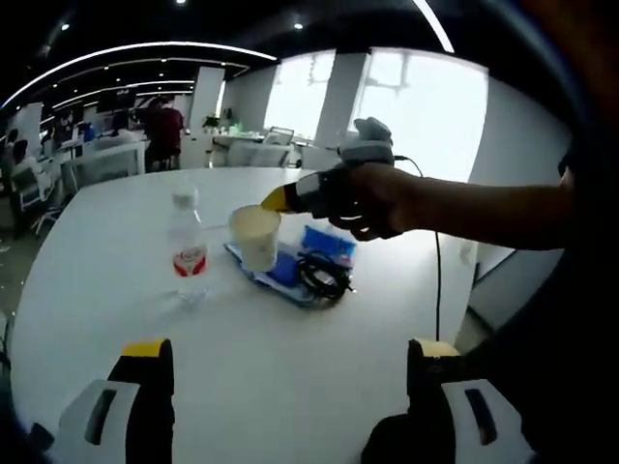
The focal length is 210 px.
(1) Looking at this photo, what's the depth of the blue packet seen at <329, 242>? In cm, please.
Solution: 48.4 cm.
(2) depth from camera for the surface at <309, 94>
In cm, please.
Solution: 287.3 cm.
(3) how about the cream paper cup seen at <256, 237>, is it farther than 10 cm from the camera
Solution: Yes.
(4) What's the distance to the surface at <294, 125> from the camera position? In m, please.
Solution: 3.353 m.
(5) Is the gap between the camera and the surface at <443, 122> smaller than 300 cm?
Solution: Yes.
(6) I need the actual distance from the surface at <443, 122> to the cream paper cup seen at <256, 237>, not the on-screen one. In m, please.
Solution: 2.402 m.
